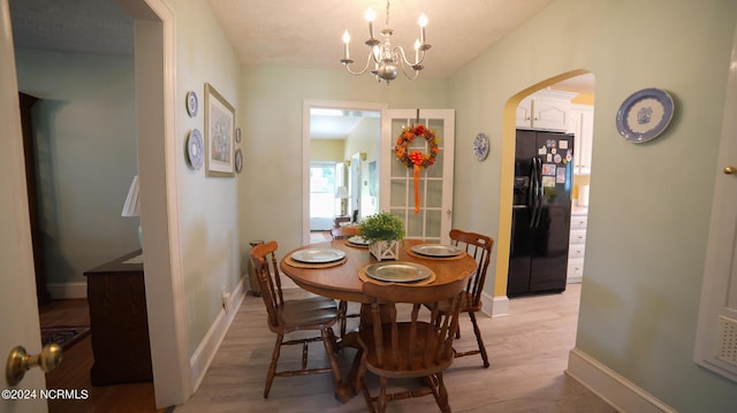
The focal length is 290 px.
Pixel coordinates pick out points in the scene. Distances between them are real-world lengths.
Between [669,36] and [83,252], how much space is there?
4785 mm

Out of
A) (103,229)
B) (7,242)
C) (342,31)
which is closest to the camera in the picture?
(7,242)

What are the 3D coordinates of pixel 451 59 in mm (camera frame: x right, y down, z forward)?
(849, -1498, 2961)

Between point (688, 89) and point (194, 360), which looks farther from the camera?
point (194, 360)

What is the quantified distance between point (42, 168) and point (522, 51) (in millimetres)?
4494

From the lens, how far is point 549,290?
3314 mm

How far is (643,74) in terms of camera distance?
1517 mm

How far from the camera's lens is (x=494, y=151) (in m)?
2.71

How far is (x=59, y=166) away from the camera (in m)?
2.84

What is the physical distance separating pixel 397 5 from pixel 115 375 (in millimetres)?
3000

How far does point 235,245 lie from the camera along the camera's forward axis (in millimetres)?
2975

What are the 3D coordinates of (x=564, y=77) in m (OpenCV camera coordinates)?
(1.39, -0.91, 2.07)

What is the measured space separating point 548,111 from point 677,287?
2271mm

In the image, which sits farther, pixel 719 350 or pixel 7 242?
pixel 719 350

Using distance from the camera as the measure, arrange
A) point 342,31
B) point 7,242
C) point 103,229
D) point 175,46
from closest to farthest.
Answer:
point 7,242 < point 175,46 < point 342,31 < point 103,229

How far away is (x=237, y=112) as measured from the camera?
2.99m

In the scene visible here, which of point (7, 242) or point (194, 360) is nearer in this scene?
point (7, 242)

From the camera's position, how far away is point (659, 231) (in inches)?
57.7

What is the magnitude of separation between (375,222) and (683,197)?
1.49 m

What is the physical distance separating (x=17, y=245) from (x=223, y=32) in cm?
248

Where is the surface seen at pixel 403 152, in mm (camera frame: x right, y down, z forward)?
(380, -585, 3148)

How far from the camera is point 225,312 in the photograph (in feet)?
7.96

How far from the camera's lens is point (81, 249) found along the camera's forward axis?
2.94 m
